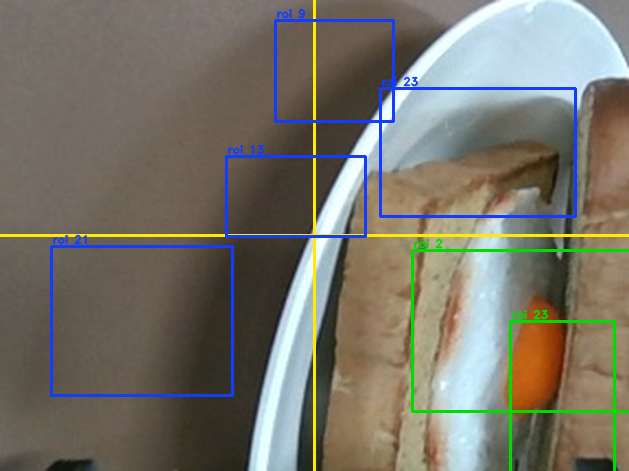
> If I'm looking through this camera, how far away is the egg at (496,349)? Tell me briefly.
From the lens, the egg at (496,349) is about 21.4cm away.
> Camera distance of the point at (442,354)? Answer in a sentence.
The z-distance from the camera to the point at (442,354) is 19.6cm.
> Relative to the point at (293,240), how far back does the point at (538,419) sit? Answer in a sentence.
The depth gap between the point at (293,240) and the farther point at (538,419) is 3.4cm.
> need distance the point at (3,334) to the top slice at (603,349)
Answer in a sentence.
The distance from the point at (3,334) to the top slice at (603,349) is 13.0cm.
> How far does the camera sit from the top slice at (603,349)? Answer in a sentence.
The distance between the lens and the top slice at (603,349) is 19.8cm.
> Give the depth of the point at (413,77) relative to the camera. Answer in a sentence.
Seen from the camera, the point at (413,77) lies at a depth of 17.8cm.
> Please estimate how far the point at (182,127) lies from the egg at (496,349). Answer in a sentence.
The straight-line distance between the point at (182,127) and the egg at (496,349) is 9.7cm.
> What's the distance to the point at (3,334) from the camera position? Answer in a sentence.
The z-distance from the camera to the point at (3,334) is 15.4cm.
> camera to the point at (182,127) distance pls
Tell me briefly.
The point at (182,127) sits 17.6cm from the camera.
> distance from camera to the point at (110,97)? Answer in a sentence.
The distance from the camera to the point at (110,97) is 16.1cm.
